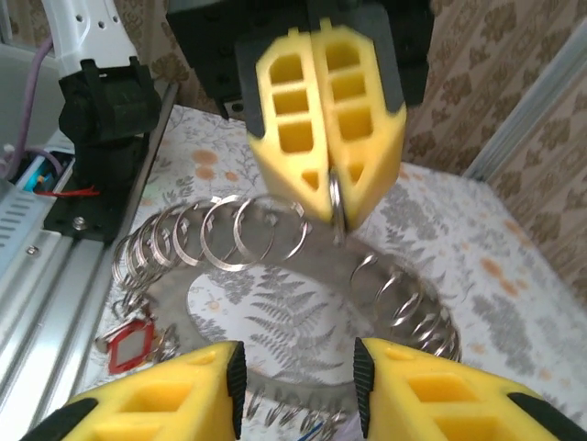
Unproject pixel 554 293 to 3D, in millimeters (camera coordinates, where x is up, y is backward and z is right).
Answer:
(-123, -593, 432)

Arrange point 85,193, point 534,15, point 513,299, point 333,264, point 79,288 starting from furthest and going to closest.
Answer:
point 534,15, point 513,299, point 85,193, point 79,288, point 333,264

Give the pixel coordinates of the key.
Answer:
[128, 345]

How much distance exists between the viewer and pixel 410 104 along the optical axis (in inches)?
6.83

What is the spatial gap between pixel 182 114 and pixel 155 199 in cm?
22.9

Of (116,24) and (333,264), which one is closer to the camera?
(333,264)

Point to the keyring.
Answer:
(248, 229)

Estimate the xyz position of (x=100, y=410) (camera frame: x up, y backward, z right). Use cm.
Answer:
(-3.3, -6.1, -3.4)

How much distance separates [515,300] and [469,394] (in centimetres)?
57.4

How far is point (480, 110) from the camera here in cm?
78.6

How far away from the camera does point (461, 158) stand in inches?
34.44

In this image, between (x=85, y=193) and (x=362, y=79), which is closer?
(x=362, y=79)

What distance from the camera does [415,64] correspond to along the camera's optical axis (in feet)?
0.52

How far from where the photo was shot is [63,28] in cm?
32.4

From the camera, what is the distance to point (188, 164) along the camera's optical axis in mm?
525

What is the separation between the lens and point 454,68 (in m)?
0.72

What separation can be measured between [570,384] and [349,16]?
1.805 feet

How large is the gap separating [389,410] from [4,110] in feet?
2.02

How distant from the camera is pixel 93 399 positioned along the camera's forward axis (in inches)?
2.52
